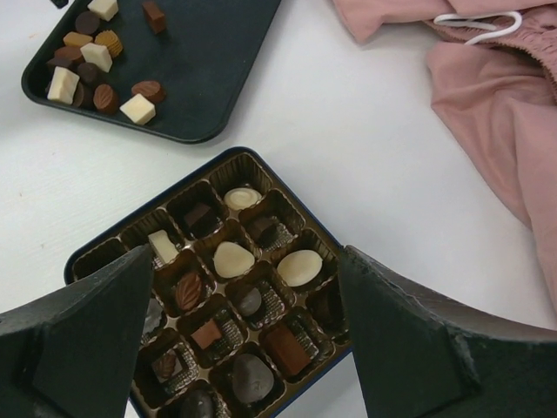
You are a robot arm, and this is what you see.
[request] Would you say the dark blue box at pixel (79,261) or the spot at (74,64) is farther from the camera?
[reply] The spot at (74,64).
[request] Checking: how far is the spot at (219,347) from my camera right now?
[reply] Around 291 millimetres.
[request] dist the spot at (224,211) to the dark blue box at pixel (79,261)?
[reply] Around 121 millimetres.
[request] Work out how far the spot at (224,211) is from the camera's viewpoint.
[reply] Around 320 millimetres.
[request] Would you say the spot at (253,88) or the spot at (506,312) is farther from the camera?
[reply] The spot at (253,88).
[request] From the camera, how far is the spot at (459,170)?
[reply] Around 381 millimetres.
